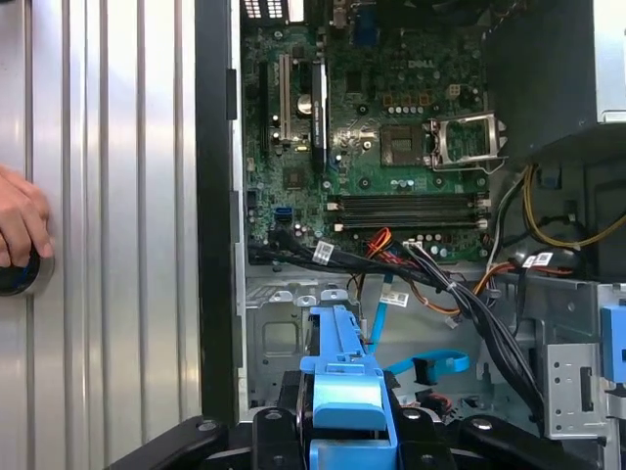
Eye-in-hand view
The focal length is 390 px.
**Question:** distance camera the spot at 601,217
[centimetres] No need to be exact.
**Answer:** roughly 39 cm

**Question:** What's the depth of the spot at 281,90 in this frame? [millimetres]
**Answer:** roughly 380 mm

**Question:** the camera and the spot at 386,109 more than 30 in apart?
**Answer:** nope

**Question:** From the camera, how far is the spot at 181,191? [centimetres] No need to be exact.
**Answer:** roughly 41 cm

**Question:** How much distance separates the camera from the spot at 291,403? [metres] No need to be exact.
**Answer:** roughly 0.12 m

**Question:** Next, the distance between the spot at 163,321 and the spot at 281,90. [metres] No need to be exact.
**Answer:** roughly 0.27 m

